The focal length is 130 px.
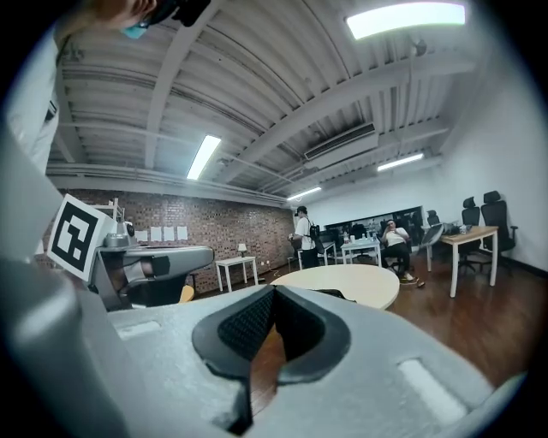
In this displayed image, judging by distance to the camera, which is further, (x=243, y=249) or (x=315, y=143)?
(x=243, y=249)

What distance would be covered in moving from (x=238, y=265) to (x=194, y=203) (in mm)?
1991

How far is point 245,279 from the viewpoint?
11.027ft

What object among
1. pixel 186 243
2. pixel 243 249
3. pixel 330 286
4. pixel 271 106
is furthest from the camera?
pixel 243 249

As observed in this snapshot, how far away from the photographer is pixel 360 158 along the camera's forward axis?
3.134m

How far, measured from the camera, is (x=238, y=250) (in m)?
3.240

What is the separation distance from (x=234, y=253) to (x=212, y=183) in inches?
74.32

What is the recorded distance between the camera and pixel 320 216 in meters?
5.019

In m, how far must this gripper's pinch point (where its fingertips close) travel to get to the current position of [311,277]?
1.179

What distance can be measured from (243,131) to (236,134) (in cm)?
14.3

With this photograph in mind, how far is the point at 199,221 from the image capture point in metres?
2.828

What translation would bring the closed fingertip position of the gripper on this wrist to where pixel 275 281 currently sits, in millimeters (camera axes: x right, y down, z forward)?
(-8, 503, 1024)

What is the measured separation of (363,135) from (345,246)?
2171 mm

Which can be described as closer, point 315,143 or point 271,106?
point 271,106

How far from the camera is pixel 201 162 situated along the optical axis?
1.638 meters

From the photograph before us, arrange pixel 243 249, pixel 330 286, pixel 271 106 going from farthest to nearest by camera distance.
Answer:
pixel 243 249 > pixel 271 106 > pixel 330 286

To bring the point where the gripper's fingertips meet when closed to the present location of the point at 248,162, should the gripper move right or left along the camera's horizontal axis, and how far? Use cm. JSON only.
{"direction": "left", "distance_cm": 54.3}

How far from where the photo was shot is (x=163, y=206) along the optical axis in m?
2.252

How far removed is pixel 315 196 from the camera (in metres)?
4.609

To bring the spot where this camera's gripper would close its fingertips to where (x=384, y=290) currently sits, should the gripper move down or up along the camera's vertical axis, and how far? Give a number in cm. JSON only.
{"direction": "down", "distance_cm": 36.4}

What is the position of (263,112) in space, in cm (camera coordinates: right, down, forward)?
(-20.4, -163.9, 160.2)

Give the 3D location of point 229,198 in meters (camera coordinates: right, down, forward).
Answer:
(-1.331, -0.668, 3.518)

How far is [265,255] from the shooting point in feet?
13.727

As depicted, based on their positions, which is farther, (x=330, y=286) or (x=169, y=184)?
(x=169, y=184)

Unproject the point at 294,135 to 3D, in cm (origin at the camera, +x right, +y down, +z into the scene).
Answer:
(32.5, -163.1, 218.0)

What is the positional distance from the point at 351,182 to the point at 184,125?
4.388 meters

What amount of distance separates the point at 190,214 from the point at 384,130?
15.492 feet
